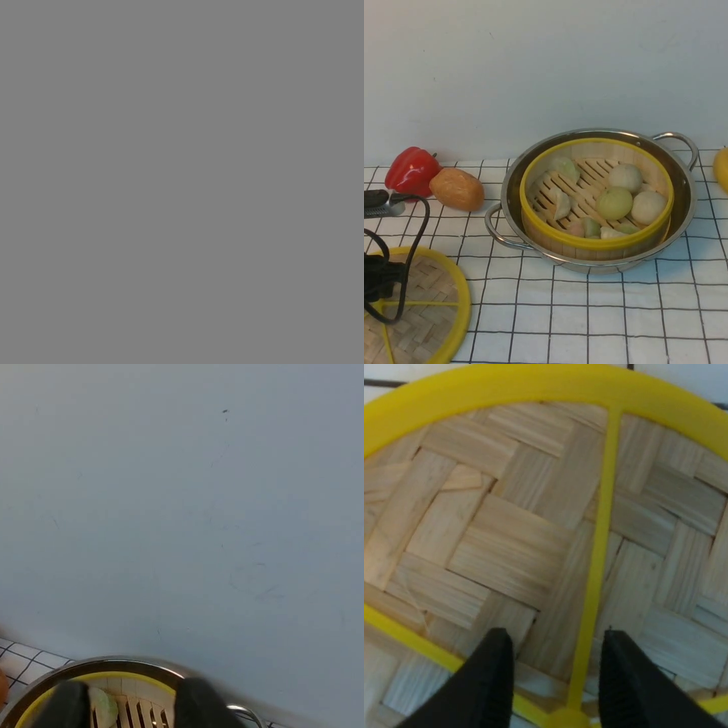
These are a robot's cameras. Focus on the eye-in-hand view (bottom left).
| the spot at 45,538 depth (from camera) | 0.731 m |
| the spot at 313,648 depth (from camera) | 0.675 m |
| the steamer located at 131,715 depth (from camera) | 0.676 m |
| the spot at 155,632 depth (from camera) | 0.752 m |
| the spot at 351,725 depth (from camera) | 0.717 m |
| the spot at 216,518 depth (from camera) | 0.626 m |
